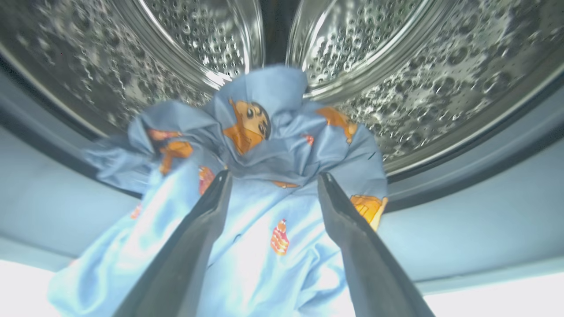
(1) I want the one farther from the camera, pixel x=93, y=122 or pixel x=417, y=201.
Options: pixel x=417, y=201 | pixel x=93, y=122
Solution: pixel x=93, y=122
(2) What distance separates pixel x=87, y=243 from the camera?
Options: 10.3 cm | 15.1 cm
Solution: 15.1 cm
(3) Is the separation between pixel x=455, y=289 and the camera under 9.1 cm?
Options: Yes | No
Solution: No
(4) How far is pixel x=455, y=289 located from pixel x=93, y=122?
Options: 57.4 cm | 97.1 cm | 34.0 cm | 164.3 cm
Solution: 34.0 cm
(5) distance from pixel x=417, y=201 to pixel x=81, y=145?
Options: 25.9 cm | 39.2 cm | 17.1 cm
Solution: 25.9 cm
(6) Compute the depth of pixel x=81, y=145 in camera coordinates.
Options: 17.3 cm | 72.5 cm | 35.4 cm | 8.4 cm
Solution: 17.3 cm
